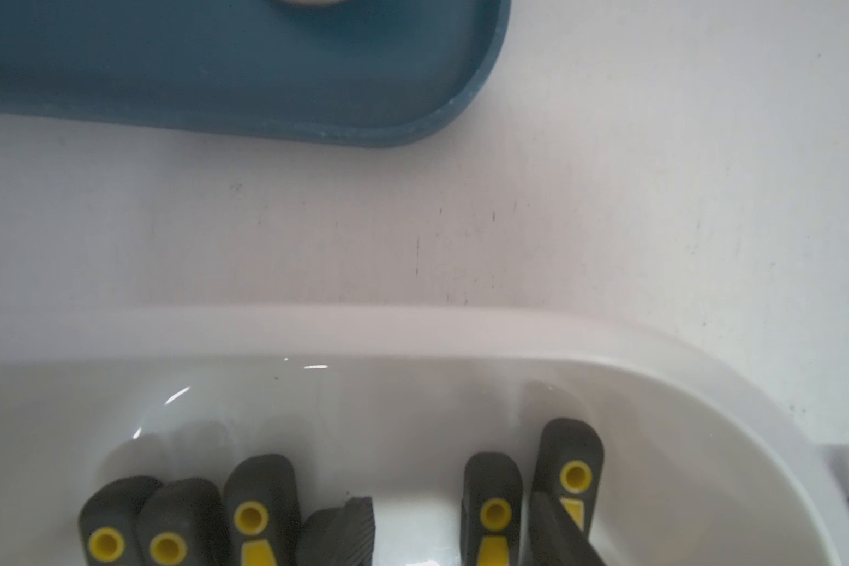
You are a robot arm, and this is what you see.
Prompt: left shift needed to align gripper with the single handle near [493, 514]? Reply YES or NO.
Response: NO

